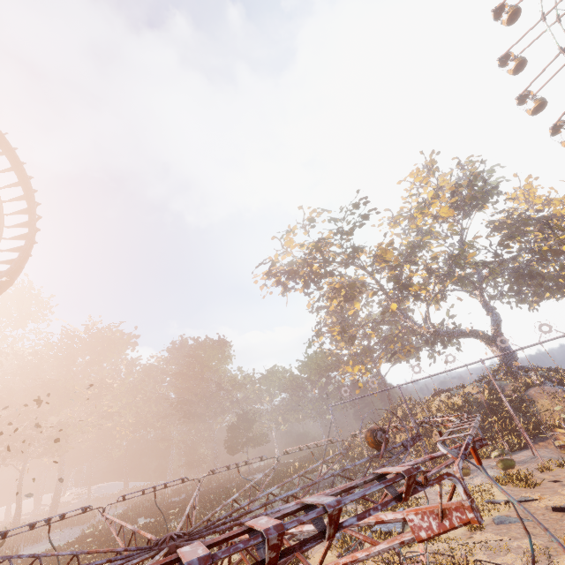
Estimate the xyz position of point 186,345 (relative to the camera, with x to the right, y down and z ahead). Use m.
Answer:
(-26.91, 17.74, 79.38)

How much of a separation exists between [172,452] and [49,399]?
119 feet

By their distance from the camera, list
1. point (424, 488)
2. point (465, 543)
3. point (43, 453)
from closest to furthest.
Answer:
point (424, 488) → point (465, 543) → point (43, 453)

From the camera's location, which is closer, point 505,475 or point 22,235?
point 505,475

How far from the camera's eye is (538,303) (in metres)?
51.6

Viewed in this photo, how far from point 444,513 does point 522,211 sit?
2688 inches

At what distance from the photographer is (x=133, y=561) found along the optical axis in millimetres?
3920

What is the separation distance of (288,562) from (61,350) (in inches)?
2799

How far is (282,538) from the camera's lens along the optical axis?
1152 millimetres

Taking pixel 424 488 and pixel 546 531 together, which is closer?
pixel 424 488

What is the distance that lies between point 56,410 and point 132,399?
55.2 ft

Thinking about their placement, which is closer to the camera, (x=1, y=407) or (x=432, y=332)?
(x=432, y=332)

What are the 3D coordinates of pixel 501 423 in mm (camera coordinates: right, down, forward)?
(17400, 11168, 22406)

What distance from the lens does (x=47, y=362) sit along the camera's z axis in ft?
167

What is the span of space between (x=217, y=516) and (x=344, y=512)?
9.31 meters

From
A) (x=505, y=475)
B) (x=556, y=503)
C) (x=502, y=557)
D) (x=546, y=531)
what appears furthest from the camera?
(x=505, y=475)

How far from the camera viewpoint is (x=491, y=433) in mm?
22375

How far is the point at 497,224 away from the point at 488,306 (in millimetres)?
31940

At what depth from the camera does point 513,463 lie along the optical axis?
1642 cm

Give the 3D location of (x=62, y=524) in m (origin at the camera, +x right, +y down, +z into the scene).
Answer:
(-30.85, 33.94, 39.56)

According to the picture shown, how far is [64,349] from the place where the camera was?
54281 millimetres

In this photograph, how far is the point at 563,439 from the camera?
58.8 feet

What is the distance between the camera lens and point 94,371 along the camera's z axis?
63.6 meters
